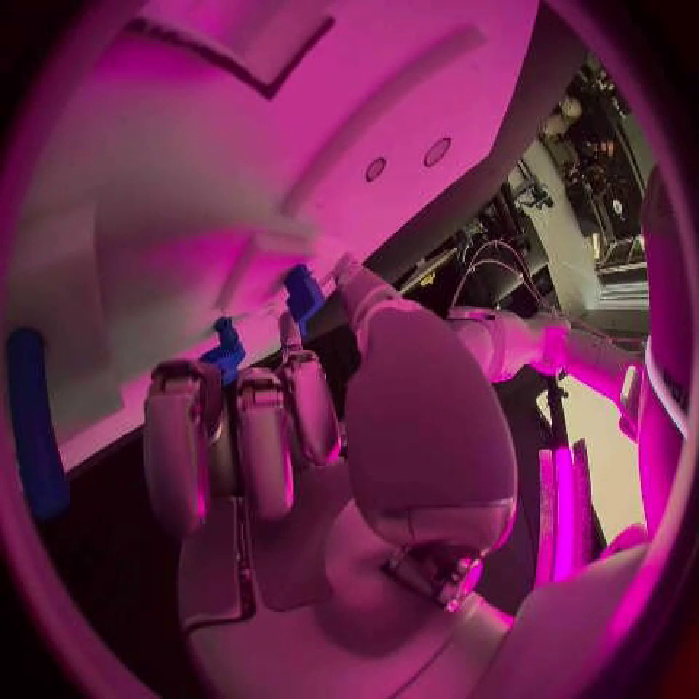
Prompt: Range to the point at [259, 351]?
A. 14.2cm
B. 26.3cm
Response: B

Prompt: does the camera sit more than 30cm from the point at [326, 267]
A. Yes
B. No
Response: B

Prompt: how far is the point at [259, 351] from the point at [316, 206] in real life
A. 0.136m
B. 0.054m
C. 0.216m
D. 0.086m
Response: C

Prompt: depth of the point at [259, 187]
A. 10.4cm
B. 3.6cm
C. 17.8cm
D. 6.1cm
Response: D

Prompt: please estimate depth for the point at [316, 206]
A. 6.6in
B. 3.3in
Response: B

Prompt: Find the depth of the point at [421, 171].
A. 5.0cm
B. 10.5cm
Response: B

